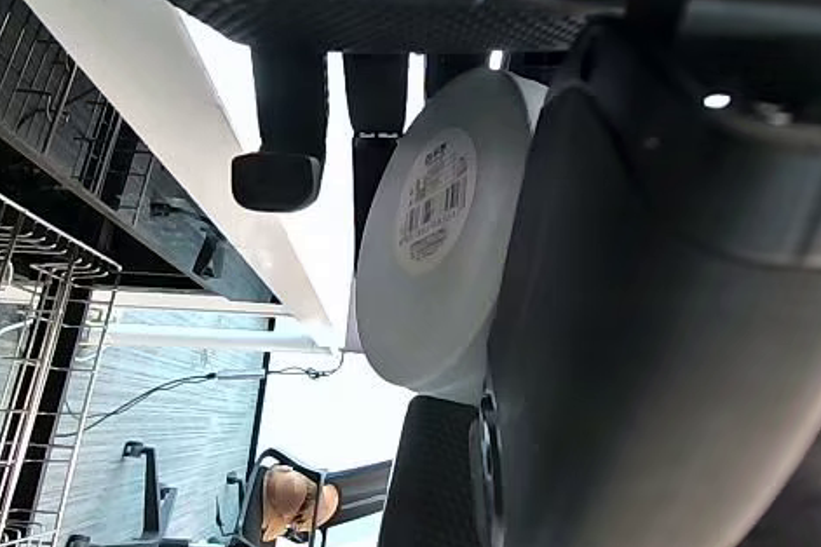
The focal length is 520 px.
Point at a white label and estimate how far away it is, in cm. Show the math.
Pixel: (438, 195)
Opposite edges: (411, 272), (459, 129)
Apparent span = sqrt((459 - 411)^2 + (272 - 129)^2) = 151 px
Physical span ≈ 2.8 cm
Depth = focal length * physical span / apparent span = 520 * 2.8 / 151 = 9.6 cm
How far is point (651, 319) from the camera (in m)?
0.048
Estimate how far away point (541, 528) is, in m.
0.063
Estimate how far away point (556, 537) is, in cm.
6.2
